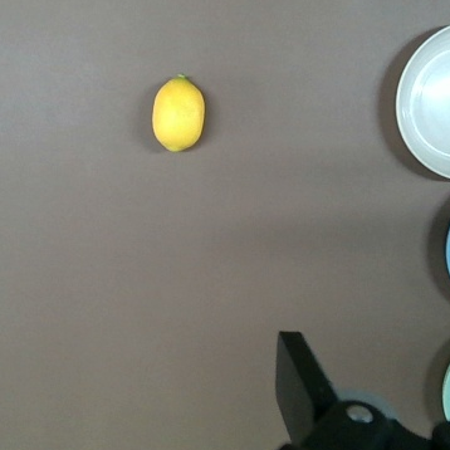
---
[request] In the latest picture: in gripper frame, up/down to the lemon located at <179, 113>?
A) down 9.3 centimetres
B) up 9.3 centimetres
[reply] B
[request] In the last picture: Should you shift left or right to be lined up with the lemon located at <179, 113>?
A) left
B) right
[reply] B
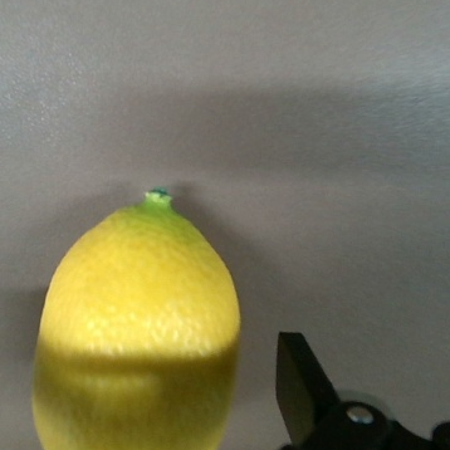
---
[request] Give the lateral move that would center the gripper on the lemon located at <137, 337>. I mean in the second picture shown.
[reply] Right 0.3 centimetres.
